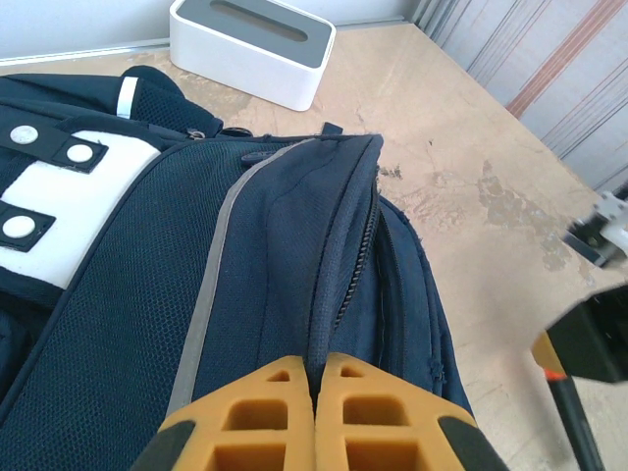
From this vantage point, how far off is the student bag at pixel (275, 255)?
A: 21 centimetres B: 15 centimetres C: 29 centimetres
-> B
I'd like the distance from the camera to the point at (215, 267).
A: 38 centimetres B: 24 centimetres C: 15 centimetres
-> C
Based on this photo, what's the distance between the point at (141, 371) and the student bag at pixel (275, 255)?
A: 6 centimetres B: 8 centimetres
-> B
When you look at this photo, can you tell me which of the two, the point at (121, 97) or the point at (479, 256), is positioned farther away from the camera that took it?
A: the point at (479, 256) B: the point at (121, 97)
-> A
I'd like the distance from the camera to the point at (56, 336).
A: 27 centimetres B: 17 centimetres C: 7 centimetres D: 11 centimetres
-> B
How far are the point at (121, 97) and the point at (479, 256) from each other?
A: 158 centimetres B: 320 centimetres C: 39 centimetres D: 78 centimetres
-> C
How far does the point at (56, 336) sit from the point at (215, 267)?
A: 5 centimetres B: 9 centimetres
-> B
How far does the point at (182, 437) lie from the point of view of this shot?
A: 6 centimetres B: 11 centimetres
-> A
